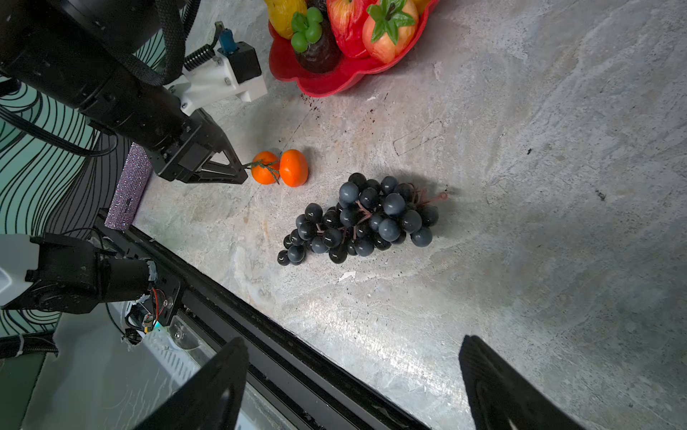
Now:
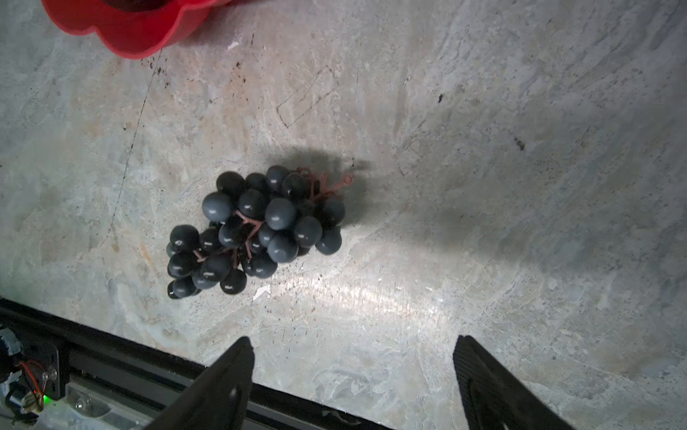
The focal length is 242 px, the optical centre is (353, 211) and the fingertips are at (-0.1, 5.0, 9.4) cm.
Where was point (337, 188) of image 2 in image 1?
[434, 200]
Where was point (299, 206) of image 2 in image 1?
[405, 205]
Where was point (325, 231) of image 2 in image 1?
[422, 226]
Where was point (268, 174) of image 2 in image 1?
[383, 181]
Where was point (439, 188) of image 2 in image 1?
[520, 219]
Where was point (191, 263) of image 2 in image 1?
[313, 232]
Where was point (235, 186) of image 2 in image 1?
[361, 183]
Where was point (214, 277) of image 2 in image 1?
[330, 243]
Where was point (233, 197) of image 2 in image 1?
[359, 189]
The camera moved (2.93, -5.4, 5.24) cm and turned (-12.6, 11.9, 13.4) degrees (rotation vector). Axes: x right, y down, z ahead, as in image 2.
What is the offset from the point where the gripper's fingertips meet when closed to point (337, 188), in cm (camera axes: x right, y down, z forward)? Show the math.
Match in image 1: (434, 200)
Lens distortion: small
Without the rotation = (434, 200) rotated by (12.6, -11.9, -13.4) degrees = (373, 134)
Parallax in y = 134 - 188 = -54 px
Pixels from centre = 134 - 211 = -77 px
Depth = (focal length × move down - pixels from centre × move ahead) / parallax = (242 × (-5.4) - (-77) × 5.24) / (-54) = (-1306.8 - (-403.48)) / (-54) = -903.32 / (-54) = 16.7 cm
Right of the camera = (x - centre x) × depth / focal length = (337 - 353) × 16.7 / 242 = -1.1 cm
Down from the camera = (y - centre y) × depth / focal length = (188 - 211) × 16.7 / 242 = -1.6 cm
From the fingertips = (right, down, depth) - fingertips = (-1.1, -1.6, 16.7) - (-0.1, 5.0, 9.4) = (-1.0, -6.6, 7.3) cm
Would closing now pinch that exact spot? no
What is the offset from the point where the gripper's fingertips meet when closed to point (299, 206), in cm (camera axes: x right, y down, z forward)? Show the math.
Match in image 1: (405, 205)
Lens distortion: small
Without the rotation = (405, 205) rotated by (12.6, -11.9, -13.4) degrees = (346, 145)
Parallax in y = 145 - 206 = -61 px
Pixels from centre = 145 - 211 = -66 px
Depth = (focal length × move down - pixels from centre × move ahead) / parallax = (242 × (-5.4) - (-66) × 5.24) / (-61) = (-1306.8 - (-345.84)) / (-61) = -960.96 / (-61) = 15.8 cm
Right of the camera = (x - centre x) × depth / focal length = (299 - 353) × 15.8 / 242 = -3.5 cm
Down from the camera = (y - centre y) × depth / focal length = (206 - 211) × 15.8 / 242 = -0.3 cm
From the fingertips = (right, down, depth) - fingertips = (-3.5, -0.3, 15.8) - (-0.1, 5.0, 9.4) = (-3.4, -5.3, 6.4) cm
Would closing now pinch that exact spot? no
